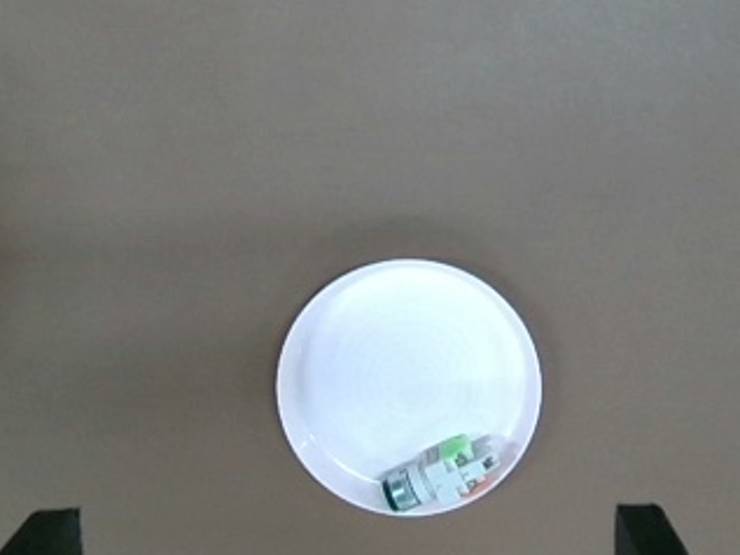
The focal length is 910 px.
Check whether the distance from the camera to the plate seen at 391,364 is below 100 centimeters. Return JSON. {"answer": true}
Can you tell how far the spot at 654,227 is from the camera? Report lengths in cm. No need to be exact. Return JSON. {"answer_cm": 62}
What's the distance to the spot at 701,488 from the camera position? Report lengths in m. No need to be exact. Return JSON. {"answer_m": 0.65}
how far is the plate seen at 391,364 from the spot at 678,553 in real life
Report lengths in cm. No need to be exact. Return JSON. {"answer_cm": 52}
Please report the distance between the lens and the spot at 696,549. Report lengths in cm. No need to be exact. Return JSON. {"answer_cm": 66}
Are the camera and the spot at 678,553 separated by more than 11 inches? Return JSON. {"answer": false}
